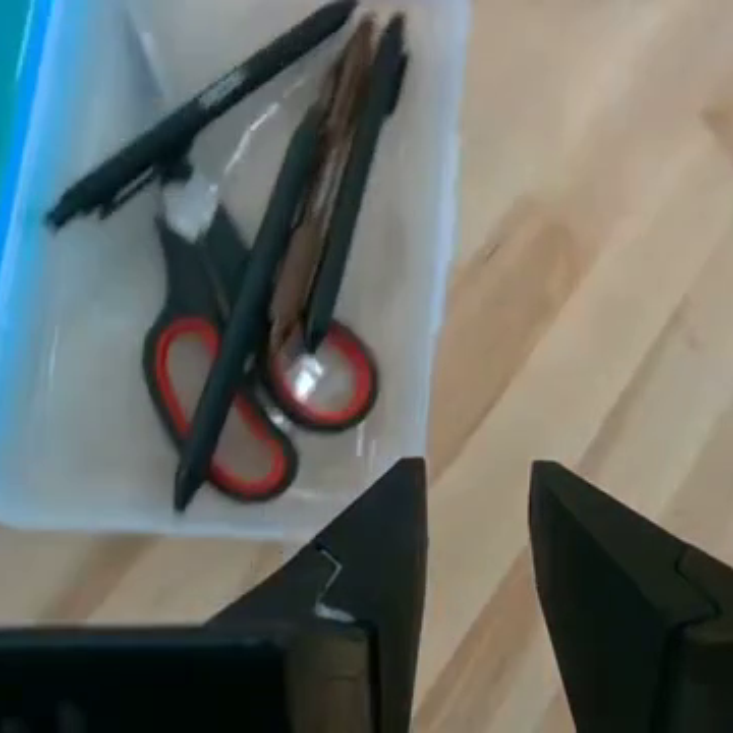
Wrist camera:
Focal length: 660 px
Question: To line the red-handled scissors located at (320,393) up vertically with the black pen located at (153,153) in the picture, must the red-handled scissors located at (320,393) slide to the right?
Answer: no

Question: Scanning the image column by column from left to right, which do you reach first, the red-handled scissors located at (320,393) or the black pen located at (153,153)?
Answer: the black pen

